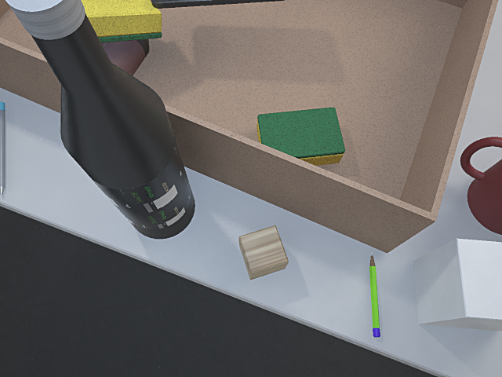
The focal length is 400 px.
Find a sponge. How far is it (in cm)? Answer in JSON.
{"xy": [303, 134], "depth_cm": 45.8}
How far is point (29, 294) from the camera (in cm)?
111.9
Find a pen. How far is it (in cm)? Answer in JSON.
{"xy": [2, 148], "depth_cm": 47.5}
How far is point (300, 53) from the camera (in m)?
0.541
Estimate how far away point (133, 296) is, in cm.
112.3
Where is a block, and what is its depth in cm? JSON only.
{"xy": [263, 252], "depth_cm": 39.9}
